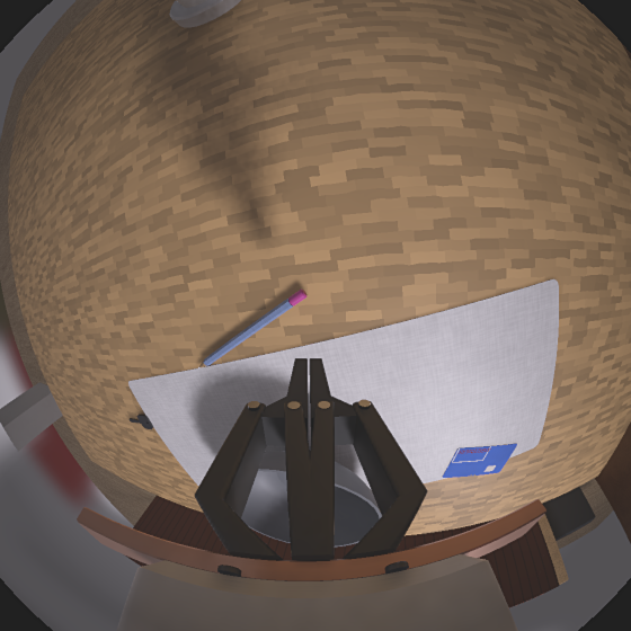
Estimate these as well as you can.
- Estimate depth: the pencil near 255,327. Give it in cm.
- about 20.4 cm
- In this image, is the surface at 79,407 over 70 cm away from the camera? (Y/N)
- N
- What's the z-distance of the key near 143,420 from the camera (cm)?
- about 28.9 cm
